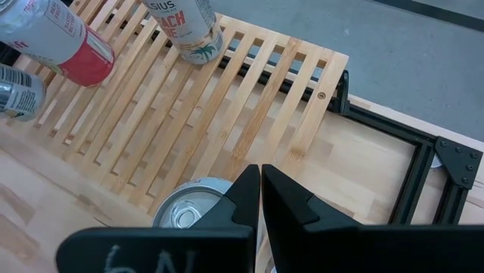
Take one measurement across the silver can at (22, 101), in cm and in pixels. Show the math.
Real span ≈ 5.7 cm
Opposite edges: (22, 71), (22, 120)
Span in pixels = 120 - 71 = 49 px
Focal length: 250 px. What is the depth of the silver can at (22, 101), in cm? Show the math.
Distance = focal length · real span / span in pixels = 250 · 5.7 / 49 = 29.1 cm
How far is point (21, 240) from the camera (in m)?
0.457
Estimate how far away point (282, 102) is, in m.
0.299
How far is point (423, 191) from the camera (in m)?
0.368
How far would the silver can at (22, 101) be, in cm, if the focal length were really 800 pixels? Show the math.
Distance = focal length · real span / span in pixels = 800 · 5.7 / 49 = 93.1 cm
